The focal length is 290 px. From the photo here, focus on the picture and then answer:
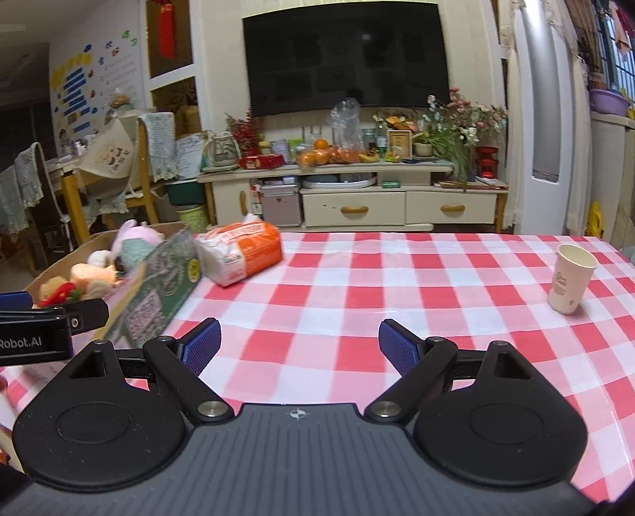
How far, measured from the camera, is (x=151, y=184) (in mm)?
1610

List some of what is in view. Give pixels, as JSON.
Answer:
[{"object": "paper cup", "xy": [572, 277]}]

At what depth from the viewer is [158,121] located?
4.812ft

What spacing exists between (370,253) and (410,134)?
45.49 inches

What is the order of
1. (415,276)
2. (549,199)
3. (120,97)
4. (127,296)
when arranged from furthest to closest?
1. (120,97)
2. (549,199)
3. (415,276)
4. (127,296)

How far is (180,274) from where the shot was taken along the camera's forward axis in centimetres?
38.7

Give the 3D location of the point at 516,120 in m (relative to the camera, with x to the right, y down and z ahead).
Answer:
(1.069, -0.647, 1.079)

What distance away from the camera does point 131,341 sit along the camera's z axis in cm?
27.5

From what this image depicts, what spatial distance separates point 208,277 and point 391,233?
1.157 feet

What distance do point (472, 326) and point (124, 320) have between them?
0.390 metres

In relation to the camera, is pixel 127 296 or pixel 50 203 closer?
pixel 127 296

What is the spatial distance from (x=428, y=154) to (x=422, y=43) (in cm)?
64.9

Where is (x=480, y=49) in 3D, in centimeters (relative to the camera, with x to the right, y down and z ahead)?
(102.8, -116.0, 117.4)

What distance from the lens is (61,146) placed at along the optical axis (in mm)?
2020

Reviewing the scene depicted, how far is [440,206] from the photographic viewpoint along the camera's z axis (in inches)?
53.53

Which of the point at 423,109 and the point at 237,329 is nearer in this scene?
the point at 237,329

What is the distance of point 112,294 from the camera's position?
252mm

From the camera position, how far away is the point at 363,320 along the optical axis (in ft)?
1.143
